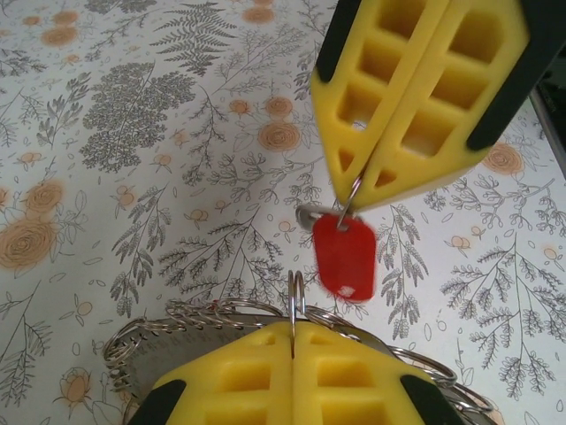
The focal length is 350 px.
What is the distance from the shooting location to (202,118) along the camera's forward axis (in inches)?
13.06

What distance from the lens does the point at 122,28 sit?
1.361 feet

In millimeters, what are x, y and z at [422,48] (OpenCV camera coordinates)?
(33, -40, 83)

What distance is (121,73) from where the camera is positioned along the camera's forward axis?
1.201ft

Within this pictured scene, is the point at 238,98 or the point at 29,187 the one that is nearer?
the point at 29,187

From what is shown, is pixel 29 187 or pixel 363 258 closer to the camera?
pixel 363 258

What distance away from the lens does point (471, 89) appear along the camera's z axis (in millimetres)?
83

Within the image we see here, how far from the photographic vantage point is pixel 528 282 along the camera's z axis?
0.246 m

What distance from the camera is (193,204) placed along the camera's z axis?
0.277 m

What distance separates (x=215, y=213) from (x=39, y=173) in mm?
160

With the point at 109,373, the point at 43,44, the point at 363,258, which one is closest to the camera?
the point at 363,258

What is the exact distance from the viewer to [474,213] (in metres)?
0.277

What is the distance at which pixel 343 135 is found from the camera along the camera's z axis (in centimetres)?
9.5

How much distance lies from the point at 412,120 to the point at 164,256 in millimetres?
210

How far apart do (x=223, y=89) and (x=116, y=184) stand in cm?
14.6

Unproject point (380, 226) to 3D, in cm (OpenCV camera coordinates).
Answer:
(7.4, 1.0, 26.9)

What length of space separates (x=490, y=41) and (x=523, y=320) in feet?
0.718

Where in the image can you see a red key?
(345, 258)
